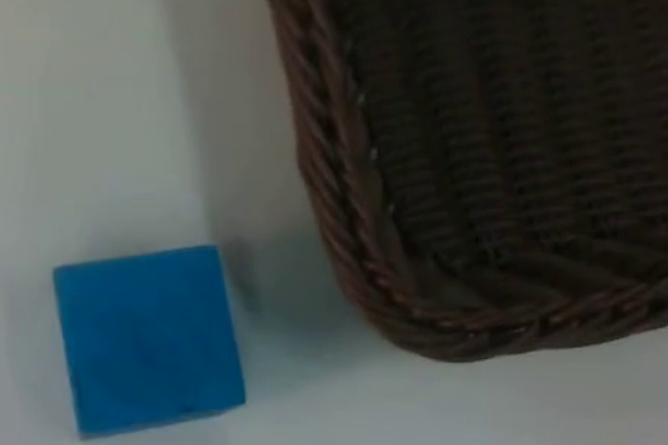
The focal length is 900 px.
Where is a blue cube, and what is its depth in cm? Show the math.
Location: (150, 339)
Edge pixels: (137, 255), (163, 425)
Size in pixels = sqrt((163 - 137)^2 + (425 - 255)^2) = 172 px
True size: about 5.0 cm
Depth = focal length * true size / size in pixels = 900 * 5.0 / 172 = 26.2 cm
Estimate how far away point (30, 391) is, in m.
0.297
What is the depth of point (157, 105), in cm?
32.4
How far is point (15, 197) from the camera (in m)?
0.309
